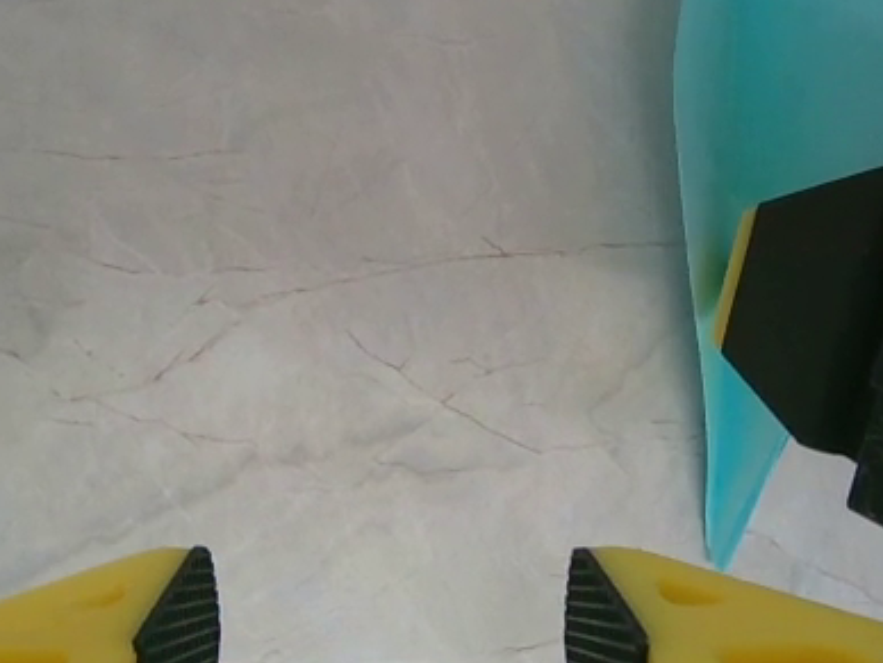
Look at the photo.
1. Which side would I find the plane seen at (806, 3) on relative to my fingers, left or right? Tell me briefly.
Right, judging by the image.
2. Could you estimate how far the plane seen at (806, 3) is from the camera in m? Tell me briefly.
0.240 m or so.
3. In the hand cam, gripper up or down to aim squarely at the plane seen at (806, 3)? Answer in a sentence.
That's a move up.
